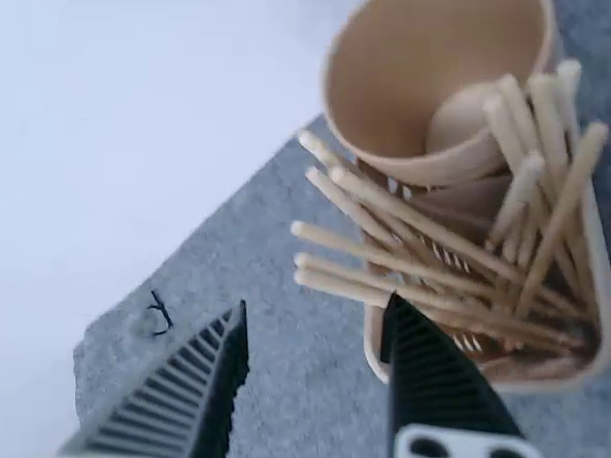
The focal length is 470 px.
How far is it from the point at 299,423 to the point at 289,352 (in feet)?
0.168

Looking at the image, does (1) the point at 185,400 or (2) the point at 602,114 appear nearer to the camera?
(1) the point at 185,400

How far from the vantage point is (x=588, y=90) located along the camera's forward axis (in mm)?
277

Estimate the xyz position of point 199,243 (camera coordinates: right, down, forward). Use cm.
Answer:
(-9.7, 1.3, 42.5)

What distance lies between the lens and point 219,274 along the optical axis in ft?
1.343

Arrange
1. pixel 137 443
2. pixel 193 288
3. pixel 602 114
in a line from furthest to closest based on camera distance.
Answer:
pixel 193 288, pixel 602 114, pixel 137 443

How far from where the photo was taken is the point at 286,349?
0.364 metres

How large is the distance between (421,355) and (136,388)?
0.059 meters

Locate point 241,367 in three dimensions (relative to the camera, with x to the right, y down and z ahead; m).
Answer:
(-0.016, 0.034, 0.113)

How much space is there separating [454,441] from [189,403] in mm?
47

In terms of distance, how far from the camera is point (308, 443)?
1.109ft

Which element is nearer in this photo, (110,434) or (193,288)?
(110,434)

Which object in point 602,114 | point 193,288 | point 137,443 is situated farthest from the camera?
point 193,288

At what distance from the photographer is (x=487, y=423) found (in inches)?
3.23

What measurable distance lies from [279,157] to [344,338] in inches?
6.28

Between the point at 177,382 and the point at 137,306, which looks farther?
the point at 137,306

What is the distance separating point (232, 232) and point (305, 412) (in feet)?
0.527

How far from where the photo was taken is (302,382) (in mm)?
352

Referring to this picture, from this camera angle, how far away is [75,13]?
283mm

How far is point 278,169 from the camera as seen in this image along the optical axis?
0.399m

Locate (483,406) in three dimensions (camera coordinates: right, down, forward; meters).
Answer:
(0.032, 0.032, 0.087)

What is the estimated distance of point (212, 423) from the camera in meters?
0.090

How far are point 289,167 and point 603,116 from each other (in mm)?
220
